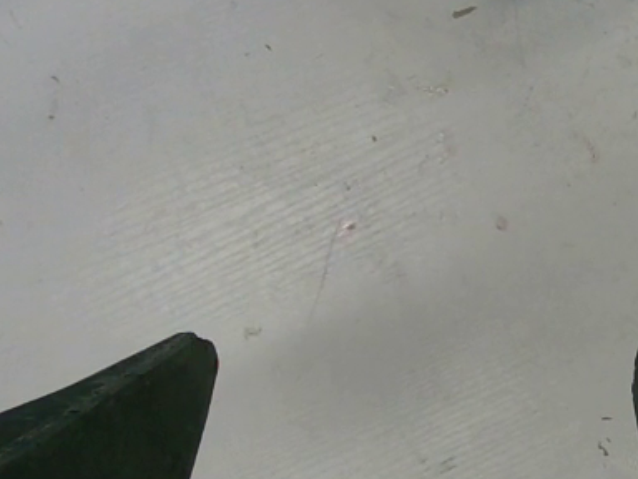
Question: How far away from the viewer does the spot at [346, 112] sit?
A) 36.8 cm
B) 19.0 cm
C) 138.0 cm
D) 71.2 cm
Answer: A

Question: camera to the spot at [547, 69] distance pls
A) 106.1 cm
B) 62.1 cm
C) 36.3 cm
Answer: C

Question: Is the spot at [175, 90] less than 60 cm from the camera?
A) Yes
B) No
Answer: A

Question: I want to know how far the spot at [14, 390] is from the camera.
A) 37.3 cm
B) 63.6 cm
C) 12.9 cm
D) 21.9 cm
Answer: A

